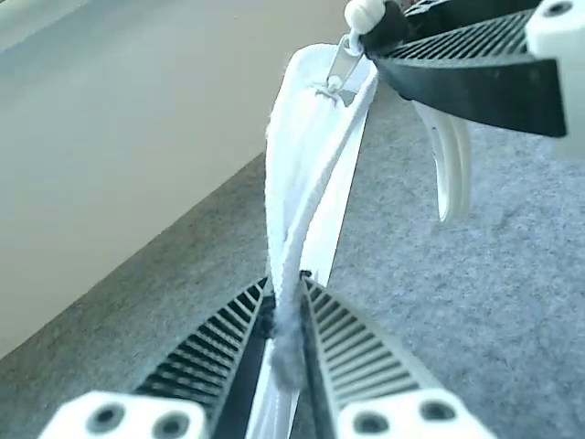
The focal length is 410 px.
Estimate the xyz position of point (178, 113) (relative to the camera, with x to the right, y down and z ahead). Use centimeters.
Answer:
(-13.1, -11.9, 47.3)

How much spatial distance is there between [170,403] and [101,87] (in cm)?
41.6

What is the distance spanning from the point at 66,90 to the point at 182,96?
11.6 centimetres

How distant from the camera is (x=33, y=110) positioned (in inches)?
15.41

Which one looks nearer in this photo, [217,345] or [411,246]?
[217,345]

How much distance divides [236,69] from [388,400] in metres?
0.48

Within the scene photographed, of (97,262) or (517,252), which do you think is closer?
(517,252)

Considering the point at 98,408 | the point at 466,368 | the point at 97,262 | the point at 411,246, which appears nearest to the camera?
the point at 98,408

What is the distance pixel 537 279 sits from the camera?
28.1cm

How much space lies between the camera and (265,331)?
0.399 feet

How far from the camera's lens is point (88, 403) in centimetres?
7.8

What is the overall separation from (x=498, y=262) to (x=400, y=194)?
119 mm

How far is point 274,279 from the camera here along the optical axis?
0.13 m

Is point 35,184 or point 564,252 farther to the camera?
point 35,184

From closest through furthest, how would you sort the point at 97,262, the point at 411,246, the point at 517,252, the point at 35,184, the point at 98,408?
the point at 98,408 < the point at 517,252 < the point at 411,246 < the point at 35,184 < the point at 97,262

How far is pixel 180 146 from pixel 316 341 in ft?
1.40

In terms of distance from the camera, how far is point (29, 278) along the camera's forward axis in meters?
0.44

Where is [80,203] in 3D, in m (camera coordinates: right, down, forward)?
(-0.228, -0.016, 0.445)

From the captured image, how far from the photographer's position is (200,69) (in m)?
0.47

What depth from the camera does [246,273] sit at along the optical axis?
39.3 centimetres

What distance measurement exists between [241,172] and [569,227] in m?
0.37

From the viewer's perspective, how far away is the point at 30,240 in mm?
430

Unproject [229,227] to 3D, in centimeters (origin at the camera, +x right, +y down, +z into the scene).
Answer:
(-7.1, 1.0, 46.1)
